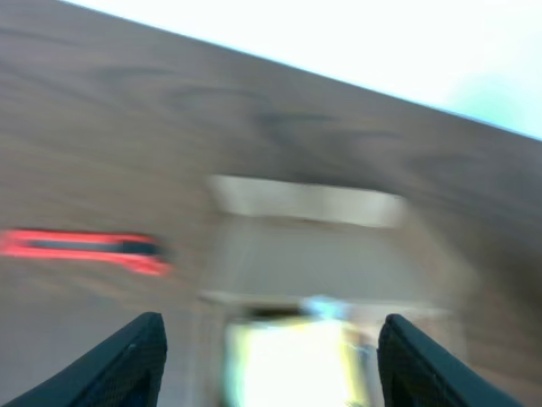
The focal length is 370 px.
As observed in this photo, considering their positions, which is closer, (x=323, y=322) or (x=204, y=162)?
(x=323, y=322)

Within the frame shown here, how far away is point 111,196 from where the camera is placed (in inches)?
15.03

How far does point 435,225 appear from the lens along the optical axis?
436mm

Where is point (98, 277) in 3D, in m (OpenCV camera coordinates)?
(-0.165, 0.071, 0.349)

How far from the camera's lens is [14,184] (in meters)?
0.37

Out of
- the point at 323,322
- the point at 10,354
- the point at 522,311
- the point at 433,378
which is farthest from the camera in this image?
the point at 522,311

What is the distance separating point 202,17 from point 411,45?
0.26 m

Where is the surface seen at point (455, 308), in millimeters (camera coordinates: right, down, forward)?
(203, 115, 400)

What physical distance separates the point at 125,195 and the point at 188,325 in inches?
5.89

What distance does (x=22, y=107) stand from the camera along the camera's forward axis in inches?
15.87

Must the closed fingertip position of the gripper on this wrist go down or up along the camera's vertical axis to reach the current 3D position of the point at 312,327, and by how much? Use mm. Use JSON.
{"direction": "down", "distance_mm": 57}

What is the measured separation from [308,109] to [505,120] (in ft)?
0.91

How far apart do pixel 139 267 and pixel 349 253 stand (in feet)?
0.72

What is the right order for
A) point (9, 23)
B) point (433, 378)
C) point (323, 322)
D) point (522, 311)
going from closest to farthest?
point (433, 378), point (323, 322), point (522, 311), point (9, 23)

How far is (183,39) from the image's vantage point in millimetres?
480

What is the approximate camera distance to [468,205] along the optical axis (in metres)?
0.46

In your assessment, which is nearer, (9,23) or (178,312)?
(178,312)

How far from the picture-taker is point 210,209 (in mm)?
395

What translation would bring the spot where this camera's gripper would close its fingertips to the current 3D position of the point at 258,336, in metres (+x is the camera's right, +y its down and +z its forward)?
(-0.008, 0.060, 0.163)

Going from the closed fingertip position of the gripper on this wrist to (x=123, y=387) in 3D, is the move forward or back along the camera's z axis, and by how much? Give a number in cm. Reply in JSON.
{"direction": "back", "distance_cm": 2.1}

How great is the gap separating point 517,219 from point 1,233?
583 millimetres

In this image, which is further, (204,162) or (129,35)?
(129,35)

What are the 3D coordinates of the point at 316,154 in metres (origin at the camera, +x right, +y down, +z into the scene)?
(0.055, -0.060, 0.446)

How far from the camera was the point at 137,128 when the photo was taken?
41.8 cm

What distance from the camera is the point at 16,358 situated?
0.31m

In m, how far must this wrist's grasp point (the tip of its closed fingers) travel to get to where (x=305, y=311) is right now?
0.20

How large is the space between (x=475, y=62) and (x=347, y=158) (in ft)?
0.62
